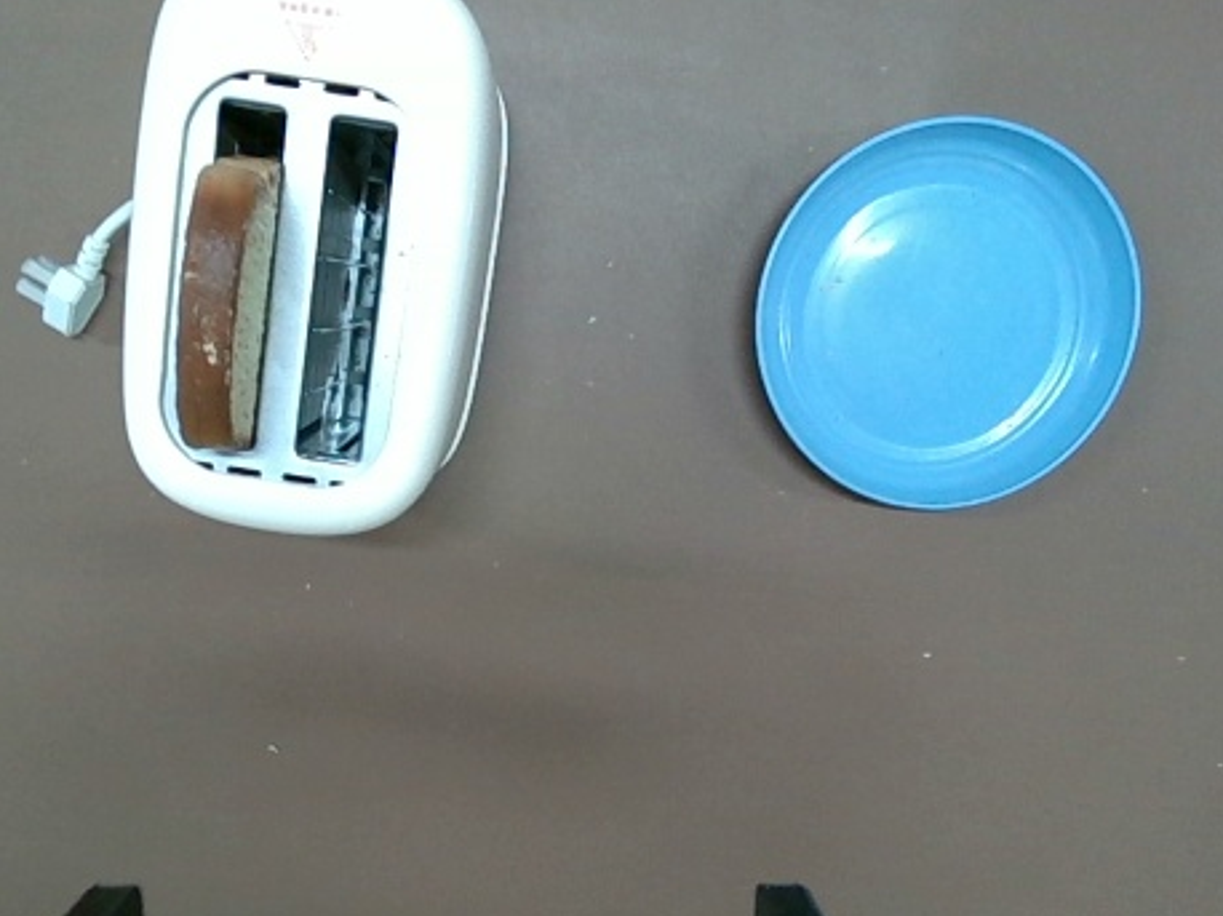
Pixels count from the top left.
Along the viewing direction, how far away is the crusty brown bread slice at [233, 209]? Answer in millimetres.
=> 340
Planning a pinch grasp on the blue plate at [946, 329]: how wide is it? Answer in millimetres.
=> 195
